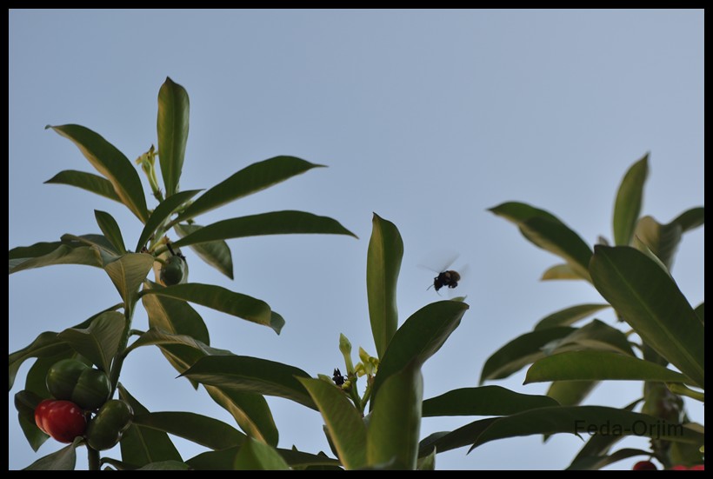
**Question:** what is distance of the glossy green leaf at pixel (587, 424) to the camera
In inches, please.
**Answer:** 24.9 inches

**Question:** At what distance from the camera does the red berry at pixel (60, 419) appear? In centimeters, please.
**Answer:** 72.8 centimeters

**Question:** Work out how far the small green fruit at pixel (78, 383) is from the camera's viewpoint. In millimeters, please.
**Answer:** 740 millimeters

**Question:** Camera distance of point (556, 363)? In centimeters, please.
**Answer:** 69.1 centimeters

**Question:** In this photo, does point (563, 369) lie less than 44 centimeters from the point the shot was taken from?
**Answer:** no

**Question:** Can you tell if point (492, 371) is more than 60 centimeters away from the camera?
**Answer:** yes

